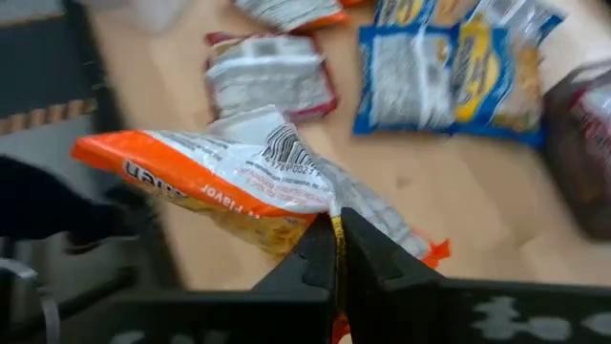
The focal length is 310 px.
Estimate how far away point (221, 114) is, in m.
0.33
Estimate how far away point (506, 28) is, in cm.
36.9
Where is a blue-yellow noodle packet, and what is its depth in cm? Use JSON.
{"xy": [495, 68], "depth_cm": 35.7}
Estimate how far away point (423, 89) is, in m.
0.35
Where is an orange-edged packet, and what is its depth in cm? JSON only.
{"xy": [291, 14], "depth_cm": 36.0}
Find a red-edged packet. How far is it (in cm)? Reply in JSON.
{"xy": [265, 67], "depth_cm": 33.5}
